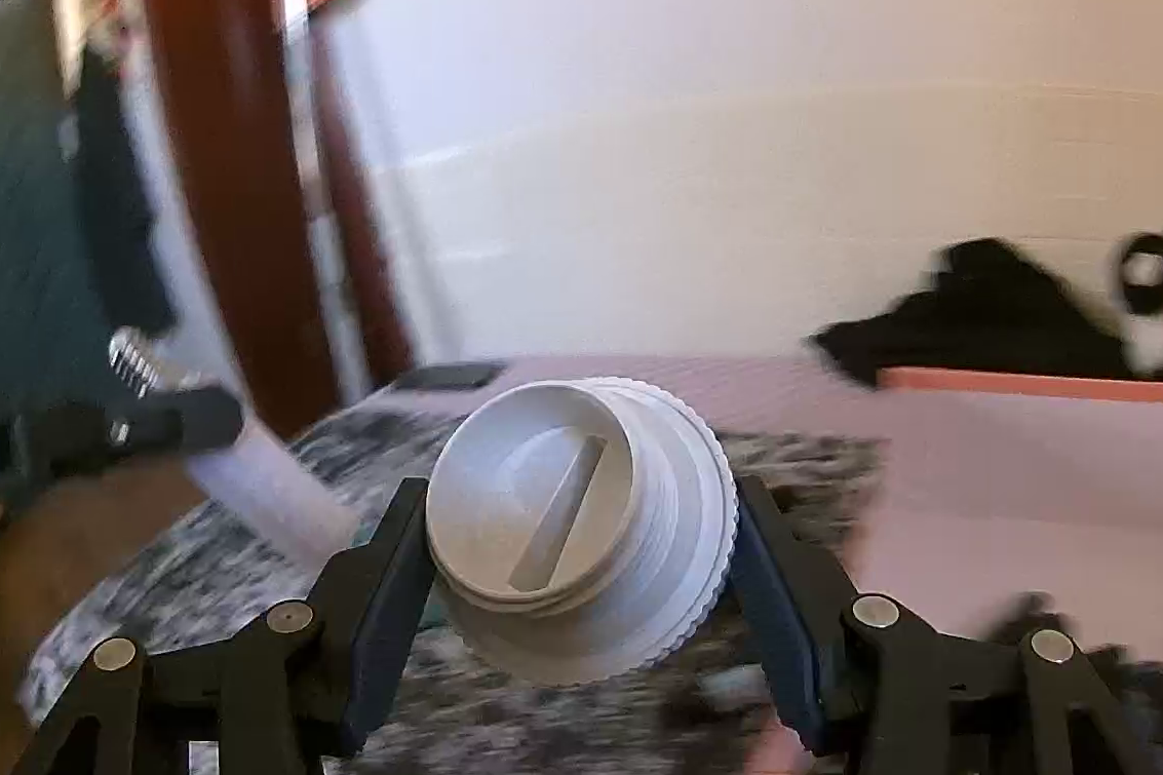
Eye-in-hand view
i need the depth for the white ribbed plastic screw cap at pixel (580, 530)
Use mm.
~84 millimetres

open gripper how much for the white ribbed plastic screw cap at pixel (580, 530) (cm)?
~4 centimetres

